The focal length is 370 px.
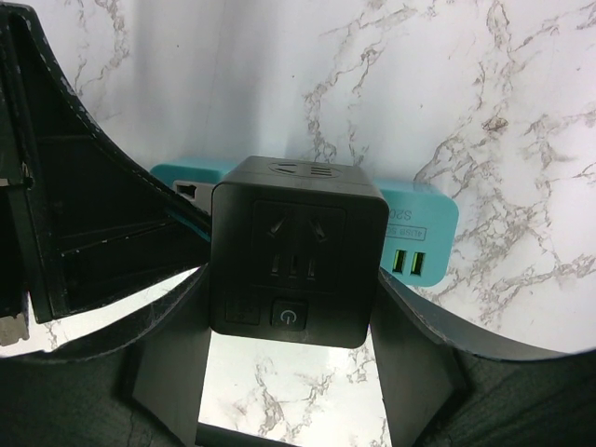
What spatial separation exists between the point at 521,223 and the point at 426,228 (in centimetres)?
6.9

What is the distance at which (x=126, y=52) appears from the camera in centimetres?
21.0

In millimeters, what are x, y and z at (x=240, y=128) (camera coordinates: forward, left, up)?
(212, 32, 56)

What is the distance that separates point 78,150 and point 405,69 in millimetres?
166

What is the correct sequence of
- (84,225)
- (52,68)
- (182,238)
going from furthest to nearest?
1. (182,238)
2. (84,225)
3. (52,68)

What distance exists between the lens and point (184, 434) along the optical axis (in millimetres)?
103

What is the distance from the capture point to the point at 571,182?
0.202m

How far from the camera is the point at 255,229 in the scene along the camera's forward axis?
122 mm

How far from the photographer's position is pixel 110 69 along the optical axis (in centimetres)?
21.2

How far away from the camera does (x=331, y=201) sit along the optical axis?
11.8cm

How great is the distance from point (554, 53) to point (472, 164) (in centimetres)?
7.0

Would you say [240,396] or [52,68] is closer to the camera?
[52,68]

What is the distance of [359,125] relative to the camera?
206 mm

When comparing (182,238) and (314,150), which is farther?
(314,150)

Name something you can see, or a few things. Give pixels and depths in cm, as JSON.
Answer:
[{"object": "black cube plug", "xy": [295, 247], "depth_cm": 12.3}]

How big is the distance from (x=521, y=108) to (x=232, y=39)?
16.5 centimetres

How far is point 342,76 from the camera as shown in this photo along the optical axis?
0.203 m

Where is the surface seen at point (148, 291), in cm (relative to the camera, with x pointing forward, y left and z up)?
(23.4, 9.5, -4.4)
